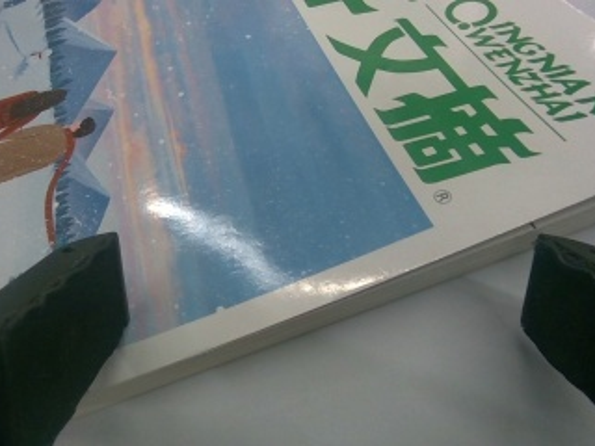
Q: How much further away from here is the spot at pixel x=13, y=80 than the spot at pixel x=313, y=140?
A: 3.3 centimeters
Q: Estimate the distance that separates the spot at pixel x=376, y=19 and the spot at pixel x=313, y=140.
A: 6.0 centimeters
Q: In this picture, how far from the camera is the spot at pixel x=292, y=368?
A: 10.1 centimeters
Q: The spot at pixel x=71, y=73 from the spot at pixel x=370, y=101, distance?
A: 10.0 centimeters
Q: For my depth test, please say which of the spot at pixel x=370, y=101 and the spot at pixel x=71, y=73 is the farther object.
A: the spot at pixel x=71, y=73
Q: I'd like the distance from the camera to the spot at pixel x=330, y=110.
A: 10.7 centimeters
